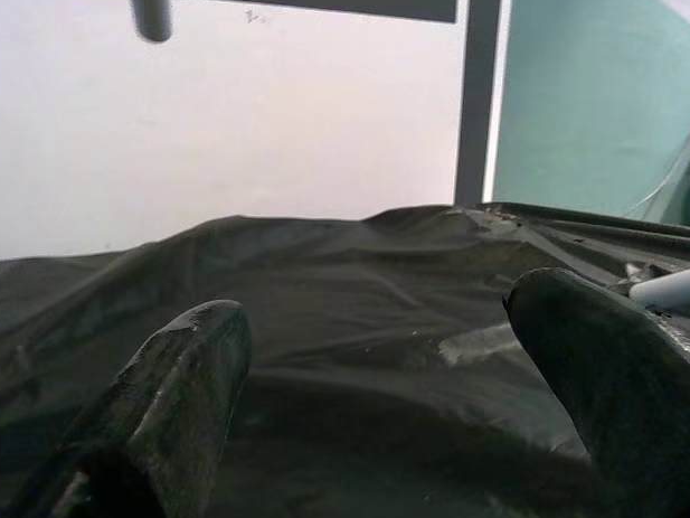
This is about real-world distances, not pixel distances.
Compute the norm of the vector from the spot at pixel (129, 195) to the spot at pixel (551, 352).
20.9 inches
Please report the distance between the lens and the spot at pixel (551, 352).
3.5 inches
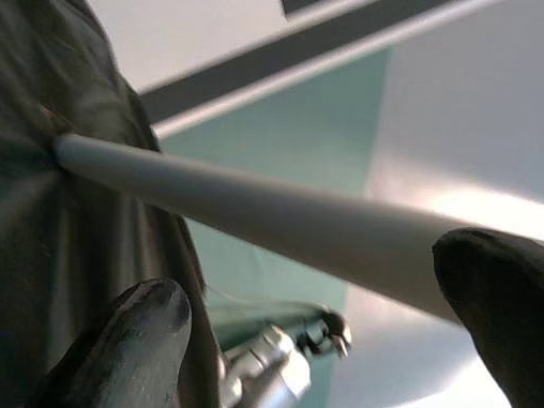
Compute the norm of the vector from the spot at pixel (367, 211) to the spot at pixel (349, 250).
0.5 inches
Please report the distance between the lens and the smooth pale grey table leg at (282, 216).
5.6 inches
